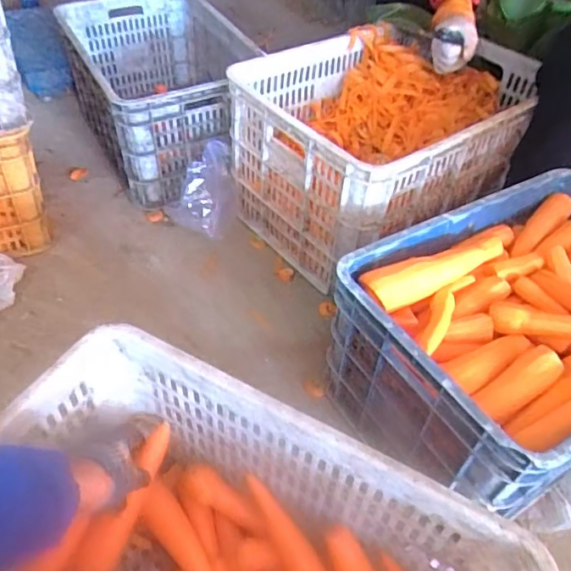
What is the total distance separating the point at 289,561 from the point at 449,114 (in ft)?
3.15

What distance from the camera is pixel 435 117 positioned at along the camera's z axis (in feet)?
3.83

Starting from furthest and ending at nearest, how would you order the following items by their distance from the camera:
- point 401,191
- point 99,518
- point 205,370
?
1. point 401,191
2. point 99,518
3. point 205,370

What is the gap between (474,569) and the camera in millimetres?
541

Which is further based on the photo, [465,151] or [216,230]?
[216,230]

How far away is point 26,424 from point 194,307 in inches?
19.48

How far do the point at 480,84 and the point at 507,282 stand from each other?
63.2cm

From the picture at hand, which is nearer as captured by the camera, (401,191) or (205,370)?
(205,370)

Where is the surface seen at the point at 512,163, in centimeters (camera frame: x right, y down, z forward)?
(49.4, -26.5, 115.2)

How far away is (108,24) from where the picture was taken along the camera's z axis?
53.82 inches

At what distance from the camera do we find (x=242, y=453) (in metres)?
0.65

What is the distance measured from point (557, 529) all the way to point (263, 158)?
2.596ft

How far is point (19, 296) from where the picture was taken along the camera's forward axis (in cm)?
100.6

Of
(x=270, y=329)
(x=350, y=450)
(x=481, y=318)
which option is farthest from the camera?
(x=270, y=329)

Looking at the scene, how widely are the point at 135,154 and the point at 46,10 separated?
0.80 metres

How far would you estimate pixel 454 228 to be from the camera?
0.83 meters

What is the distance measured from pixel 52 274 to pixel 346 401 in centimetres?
63.0

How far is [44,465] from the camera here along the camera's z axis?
0.45 metres

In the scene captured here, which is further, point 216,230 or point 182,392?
point 216,230

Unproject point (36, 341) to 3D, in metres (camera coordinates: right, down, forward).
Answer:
(-0.437, 0.099, 0.925)

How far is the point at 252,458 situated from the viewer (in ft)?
2.11

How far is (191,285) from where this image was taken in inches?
42.25

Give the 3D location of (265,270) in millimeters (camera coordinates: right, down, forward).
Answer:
(-42, -31, 1115)
